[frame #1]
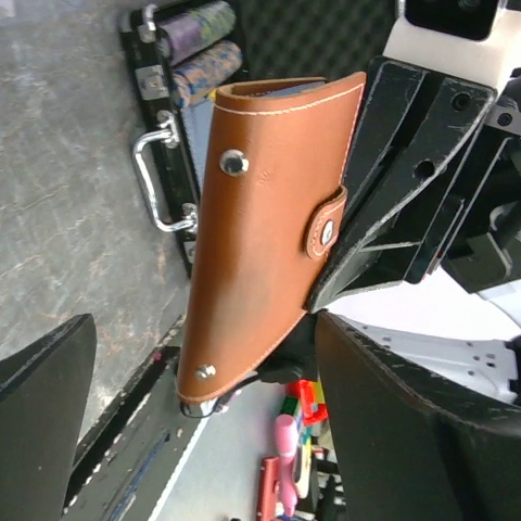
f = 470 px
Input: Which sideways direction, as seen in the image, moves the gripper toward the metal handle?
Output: left
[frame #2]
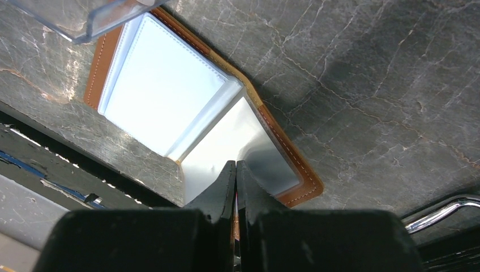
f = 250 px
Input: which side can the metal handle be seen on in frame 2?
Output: right
